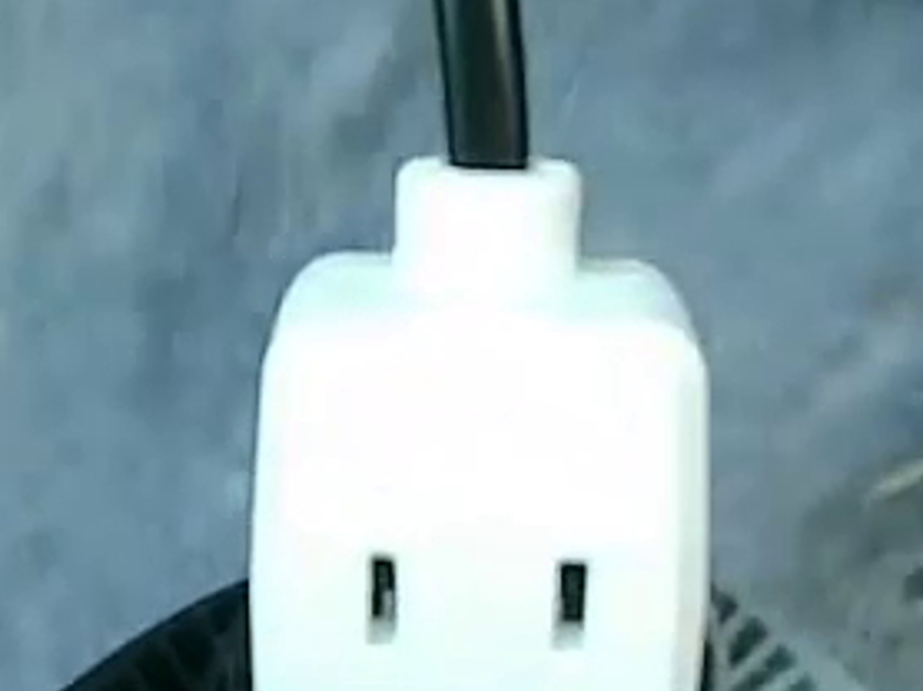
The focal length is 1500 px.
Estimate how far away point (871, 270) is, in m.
0.14
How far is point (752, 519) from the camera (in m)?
0.15
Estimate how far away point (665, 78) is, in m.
0.13
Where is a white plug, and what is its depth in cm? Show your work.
Position in the image: (483, 400)
Edge pixels: (254, 558), (708, 570)
Size in the image = √((708 - 254)² + (570 - 558)²) = 454 px
Physical size ≈ 3.2 cm
Distance from the camera = focal length × physical size / size in the image = 1500 × 3.2 / 454 = 10.6 cm
